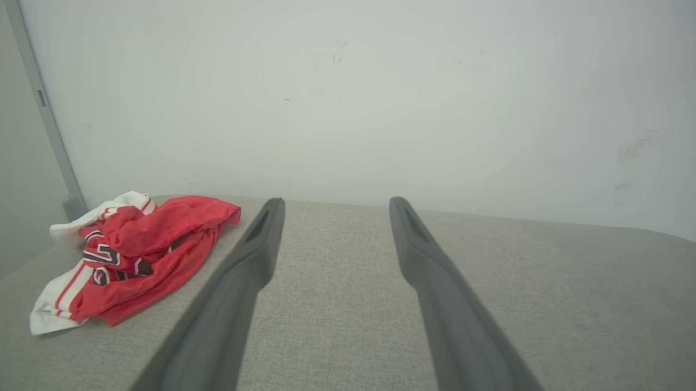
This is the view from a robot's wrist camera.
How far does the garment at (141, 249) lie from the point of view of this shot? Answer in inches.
10.2
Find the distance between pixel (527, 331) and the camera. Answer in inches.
10.1
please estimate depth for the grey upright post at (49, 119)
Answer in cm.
63.3
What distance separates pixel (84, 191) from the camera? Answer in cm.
74.0
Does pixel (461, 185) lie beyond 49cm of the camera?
yes
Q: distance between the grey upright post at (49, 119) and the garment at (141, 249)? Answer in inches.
27.3
